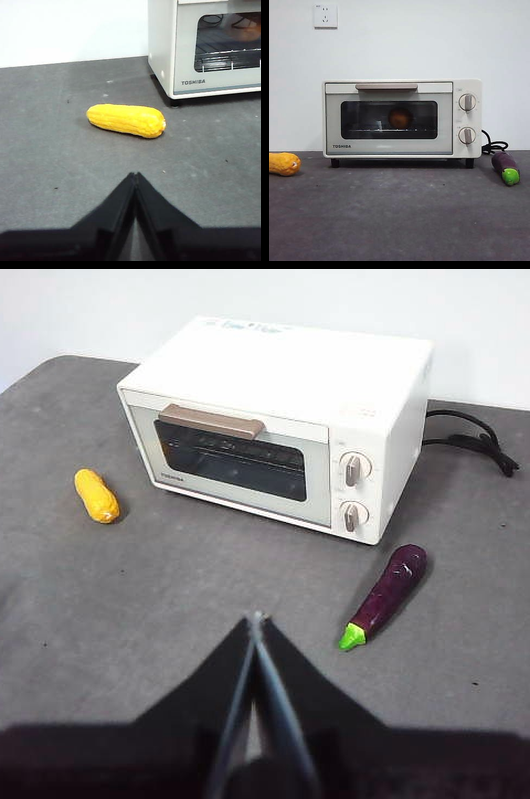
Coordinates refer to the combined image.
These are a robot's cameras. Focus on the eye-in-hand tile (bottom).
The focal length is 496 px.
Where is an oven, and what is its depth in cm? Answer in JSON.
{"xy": [284, 423], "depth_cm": 56.6}
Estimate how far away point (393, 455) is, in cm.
57.1
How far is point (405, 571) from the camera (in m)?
0.59
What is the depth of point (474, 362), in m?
0.83
